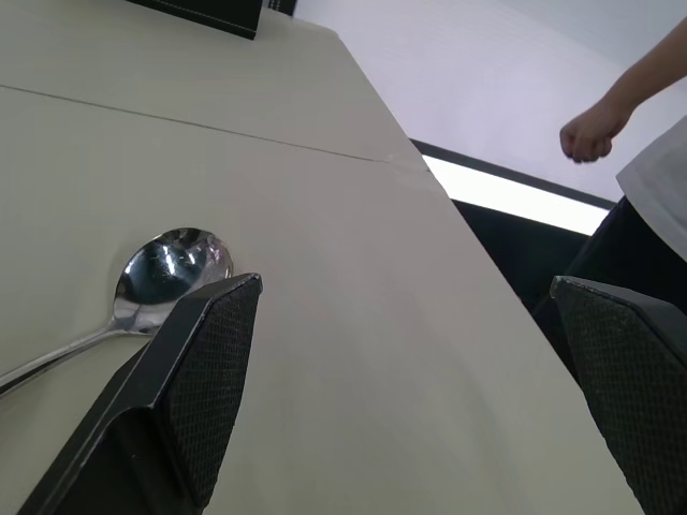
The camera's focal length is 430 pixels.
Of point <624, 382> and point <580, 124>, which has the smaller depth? Point <624, 382>.
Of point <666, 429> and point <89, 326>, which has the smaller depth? Point <666, 429>.
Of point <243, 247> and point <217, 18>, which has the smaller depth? Point <243, 247>.
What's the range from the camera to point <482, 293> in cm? About 27.4 cm.
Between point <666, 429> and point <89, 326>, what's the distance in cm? About 16.7 cm.
